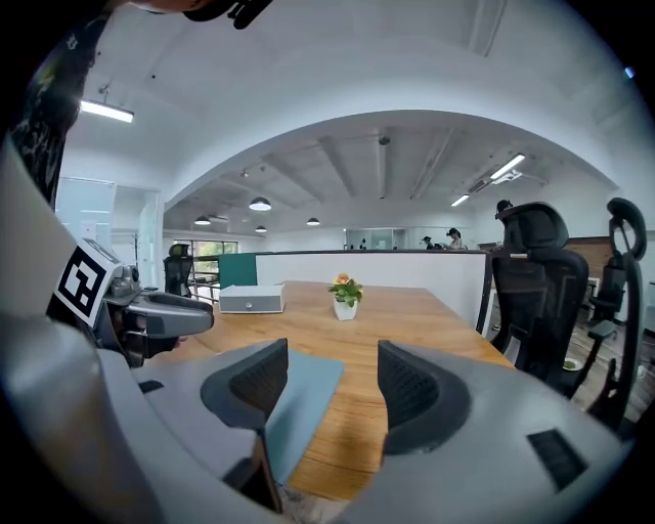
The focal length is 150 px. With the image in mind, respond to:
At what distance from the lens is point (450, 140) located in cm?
223.7

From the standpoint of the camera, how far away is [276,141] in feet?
4.331

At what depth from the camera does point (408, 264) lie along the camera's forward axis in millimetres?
943

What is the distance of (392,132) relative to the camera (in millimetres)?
2511

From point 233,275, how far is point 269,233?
4652mm

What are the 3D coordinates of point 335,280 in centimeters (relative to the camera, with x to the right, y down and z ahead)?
(1.4, 5.0, 48.9)

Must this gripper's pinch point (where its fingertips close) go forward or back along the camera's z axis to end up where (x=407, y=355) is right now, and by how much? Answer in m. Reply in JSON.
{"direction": "back", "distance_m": 0.032}

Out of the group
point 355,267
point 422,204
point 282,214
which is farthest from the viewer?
point 282,214

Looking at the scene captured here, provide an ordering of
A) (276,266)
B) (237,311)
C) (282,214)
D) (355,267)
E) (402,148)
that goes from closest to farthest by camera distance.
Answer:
(237,311), (355,267), (276,266), (402,148), (282,214)

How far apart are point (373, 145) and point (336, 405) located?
13.817ft

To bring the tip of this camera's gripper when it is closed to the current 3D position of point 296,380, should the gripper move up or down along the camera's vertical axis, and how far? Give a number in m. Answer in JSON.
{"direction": "down", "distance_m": 0.139}

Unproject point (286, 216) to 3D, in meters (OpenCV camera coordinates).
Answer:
(-1.734, -1.901, 5.714)

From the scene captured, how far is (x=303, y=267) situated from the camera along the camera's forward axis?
1.182 m

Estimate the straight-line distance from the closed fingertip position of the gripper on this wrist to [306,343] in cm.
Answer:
29.4

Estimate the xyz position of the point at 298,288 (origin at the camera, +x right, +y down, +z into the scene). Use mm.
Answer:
(-203, 144, 951)

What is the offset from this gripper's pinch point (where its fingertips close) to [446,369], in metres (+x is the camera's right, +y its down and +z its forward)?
(0.060, -0.005, -0.054)

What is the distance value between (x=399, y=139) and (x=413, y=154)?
0.675m

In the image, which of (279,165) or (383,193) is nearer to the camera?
(279,165)

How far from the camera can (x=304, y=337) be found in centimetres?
38.8

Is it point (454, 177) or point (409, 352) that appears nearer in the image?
point (409, 352)

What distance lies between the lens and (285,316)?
20.30 inches

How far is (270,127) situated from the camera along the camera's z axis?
1.251 metres

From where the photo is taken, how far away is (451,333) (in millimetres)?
356

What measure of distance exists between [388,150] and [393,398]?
4414 mm

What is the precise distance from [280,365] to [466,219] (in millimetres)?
6481

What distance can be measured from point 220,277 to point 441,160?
519.4 centimetres

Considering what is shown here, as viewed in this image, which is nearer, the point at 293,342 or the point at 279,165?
the point at 293,342
